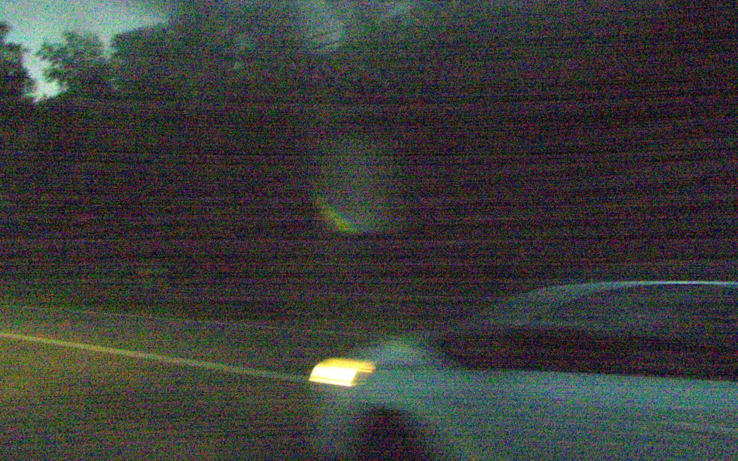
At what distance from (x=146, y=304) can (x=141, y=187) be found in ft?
31.3

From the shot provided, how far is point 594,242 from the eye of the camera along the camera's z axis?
12.9 meters

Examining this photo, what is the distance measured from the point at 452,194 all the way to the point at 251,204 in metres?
8.25

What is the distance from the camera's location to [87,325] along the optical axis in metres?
11.6

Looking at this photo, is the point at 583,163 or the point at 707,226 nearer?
the point at 707,226

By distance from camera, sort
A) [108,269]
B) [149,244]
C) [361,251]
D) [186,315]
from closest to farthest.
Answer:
1. [186,315]
2. [361,251]
3. [108,269]
4. [149,244]

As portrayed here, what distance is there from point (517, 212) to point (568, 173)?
165cm

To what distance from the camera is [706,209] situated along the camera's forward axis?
38.9 feet

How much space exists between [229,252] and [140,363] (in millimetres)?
12119

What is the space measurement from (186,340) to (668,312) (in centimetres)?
861

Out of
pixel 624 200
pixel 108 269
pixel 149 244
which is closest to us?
pixel 624 200

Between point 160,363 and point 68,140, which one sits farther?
point 68,140

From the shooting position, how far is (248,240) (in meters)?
18.9

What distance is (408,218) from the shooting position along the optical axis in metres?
15.4

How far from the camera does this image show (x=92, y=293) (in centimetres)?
1835

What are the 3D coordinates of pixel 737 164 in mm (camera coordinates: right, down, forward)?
(8318, -1423, 11417)

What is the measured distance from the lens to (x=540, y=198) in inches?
536

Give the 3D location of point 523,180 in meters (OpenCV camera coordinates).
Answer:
(4.39, -1.34, 14.27)

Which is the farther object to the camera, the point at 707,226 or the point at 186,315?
the point at 186,315

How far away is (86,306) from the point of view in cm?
1635

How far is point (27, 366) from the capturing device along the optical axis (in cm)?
700

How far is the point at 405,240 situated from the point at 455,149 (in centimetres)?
307

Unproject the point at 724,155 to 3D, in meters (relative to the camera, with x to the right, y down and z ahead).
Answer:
(8.32, -1.67, 11.87)
